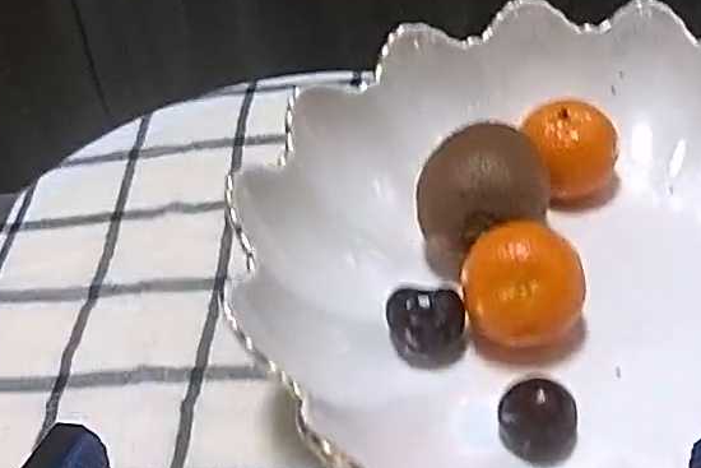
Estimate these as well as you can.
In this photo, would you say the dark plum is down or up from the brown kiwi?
down

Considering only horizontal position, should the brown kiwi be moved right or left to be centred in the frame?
left

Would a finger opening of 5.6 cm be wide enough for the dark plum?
yes

